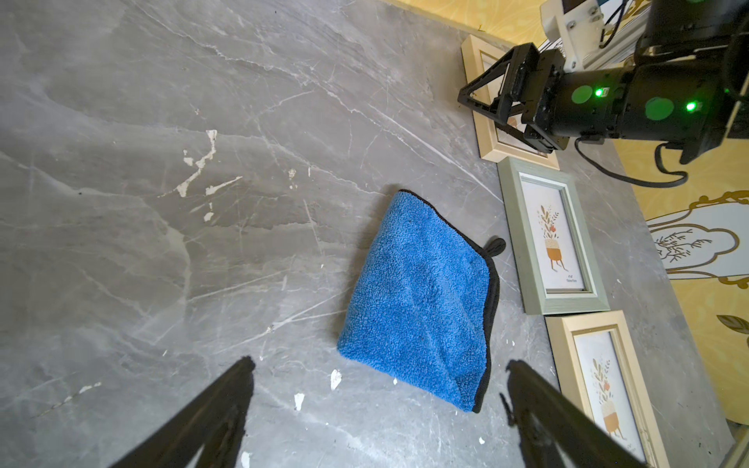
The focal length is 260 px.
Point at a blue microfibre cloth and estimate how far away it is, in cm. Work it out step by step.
Pixel: (422, 307)
Edges: (401, 380), (466, 237)
Apparent size = √((466 - 401)² + (380 - 237)²) = 157 px
Actual size ≈ 14.7 cm
Distance from the camera = focal length · actual size / apparent size = 260 · 14.7 / 157 = 24.3 cm
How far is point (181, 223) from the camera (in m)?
0.196
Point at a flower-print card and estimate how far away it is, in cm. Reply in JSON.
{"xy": [555, 250], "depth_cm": 36.5}
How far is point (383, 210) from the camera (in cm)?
27.4
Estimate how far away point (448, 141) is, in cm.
34.5
